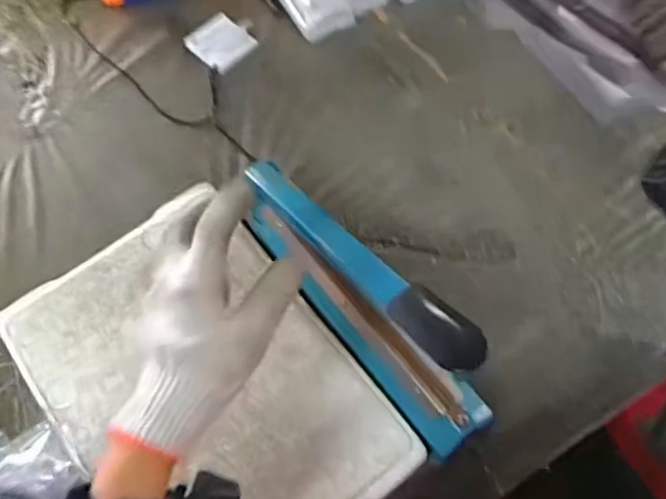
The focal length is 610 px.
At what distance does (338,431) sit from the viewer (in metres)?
0.612

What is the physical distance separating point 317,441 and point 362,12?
0.626 m

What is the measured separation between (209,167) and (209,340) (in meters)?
0.497

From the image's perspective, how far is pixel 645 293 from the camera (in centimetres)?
71.4

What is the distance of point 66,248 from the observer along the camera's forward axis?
2.593 feet

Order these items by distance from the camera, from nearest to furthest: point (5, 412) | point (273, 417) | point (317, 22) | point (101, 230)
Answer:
point (273, 417), point (5, 412), point (101, 230), point (317, 22)

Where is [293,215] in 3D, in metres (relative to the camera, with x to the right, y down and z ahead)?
(-0.040, -0.034, 0.611)

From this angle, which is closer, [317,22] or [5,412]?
[5,412]

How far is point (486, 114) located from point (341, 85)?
0.664 feet

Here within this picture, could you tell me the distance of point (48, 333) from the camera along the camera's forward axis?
2.196 feet

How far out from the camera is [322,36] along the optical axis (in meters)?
0.893

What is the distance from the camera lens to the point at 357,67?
0.858 meters

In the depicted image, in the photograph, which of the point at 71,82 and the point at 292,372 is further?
the point at 71,82

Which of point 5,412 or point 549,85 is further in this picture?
point 549,85

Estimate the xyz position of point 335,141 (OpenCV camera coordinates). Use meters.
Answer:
(0.003, -0.142, 0.802)

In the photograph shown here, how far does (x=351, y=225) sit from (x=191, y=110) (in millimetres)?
287

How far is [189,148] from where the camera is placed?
0.833 m

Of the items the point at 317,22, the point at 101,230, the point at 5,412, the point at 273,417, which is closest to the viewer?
the point at 273,417

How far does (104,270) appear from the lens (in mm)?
690

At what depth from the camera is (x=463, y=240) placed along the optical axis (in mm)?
761

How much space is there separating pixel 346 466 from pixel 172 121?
0.524 metres

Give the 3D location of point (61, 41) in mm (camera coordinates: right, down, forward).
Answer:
(-409, -314, 919)

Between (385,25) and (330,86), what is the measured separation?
16.0 cm
